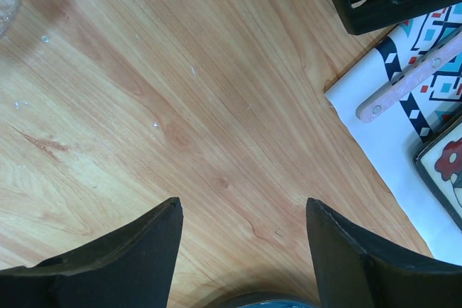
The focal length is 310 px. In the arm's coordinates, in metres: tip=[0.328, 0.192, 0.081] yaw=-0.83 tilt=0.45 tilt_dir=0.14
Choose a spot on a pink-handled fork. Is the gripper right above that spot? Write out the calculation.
Pink-handled fork: pixel (430, 61)
Going straight down, the gripper lands at: (212, 149)
Gap right in the image: about 0.143 m
Gap up in the image: about 0.052 m
Image right, in the arm's axes = (cos(yaw), sin(yaw)) = (cos(-0.83), sin(-0.83)) = (0.675, -0.738)
Image up, in the arm's axes = (-sin(yaw), cos(yaw)) = (0.738, 0.675)
Move = gap right * image right + gap up * image up = 0.143 * (0.675, -0.738) + 0.052 * (0.738, 0.675) = (0.135, -0.070) m
Target = tip + move = (0.328, 0.192) + (0.135, -0.070) = (0.463, 0.122) m
Distance to move = sqrt(0.135^2 + (-0.070)^2) = 0.152 m
Lined up (within 0.02 m)? 0.152 >= 0.02, so no
